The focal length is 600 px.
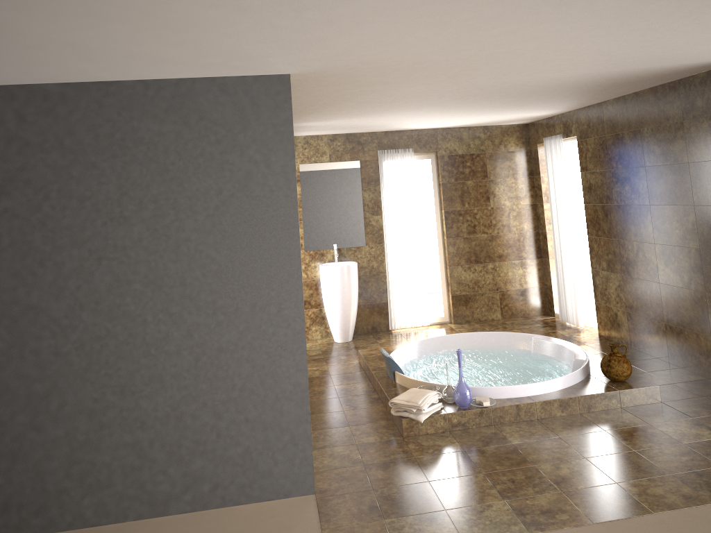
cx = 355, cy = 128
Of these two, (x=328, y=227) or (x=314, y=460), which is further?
(x=328, y=227)

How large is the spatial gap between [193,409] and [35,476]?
0.89 meters

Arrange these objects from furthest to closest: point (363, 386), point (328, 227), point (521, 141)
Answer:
point (521, 141) > point (328, 227) > point (363, 386)

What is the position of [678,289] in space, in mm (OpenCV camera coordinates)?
(2835, 1408, 5263)

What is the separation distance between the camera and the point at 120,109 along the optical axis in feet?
11.8

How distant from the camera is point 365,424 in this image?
4.50 m

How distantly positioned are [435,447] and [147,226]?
7.88ft

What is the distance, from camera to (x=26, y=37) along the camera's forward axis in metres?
2.61

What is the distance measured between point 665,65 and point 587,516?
300 cm

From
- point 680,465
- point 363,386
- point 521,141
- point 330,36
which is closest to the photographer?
point 330,36

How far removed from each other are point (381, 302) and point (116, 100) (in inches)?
191

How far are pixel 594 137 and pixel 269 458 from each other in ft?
15.3

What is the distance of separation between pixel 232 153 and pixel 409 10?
1.59 metres

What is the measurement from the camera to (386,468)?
12.3 feet

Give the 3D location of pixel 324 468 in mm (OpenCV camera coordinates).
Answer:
(-197, 2166, 3819)

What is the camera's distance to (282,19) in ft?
8.62

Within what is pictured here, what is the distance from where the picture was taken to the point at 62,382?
3374 millimetres

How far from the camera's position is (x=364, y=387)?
17.6 ft

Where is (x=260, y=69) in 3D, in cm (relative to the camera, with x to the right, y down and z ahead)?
(-57, -35, 359)

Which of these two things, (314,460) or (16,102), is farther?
(314,460)

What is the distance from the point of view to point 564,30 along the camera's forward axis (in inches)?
125

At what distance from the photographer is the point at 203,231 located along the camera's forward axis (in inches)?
141
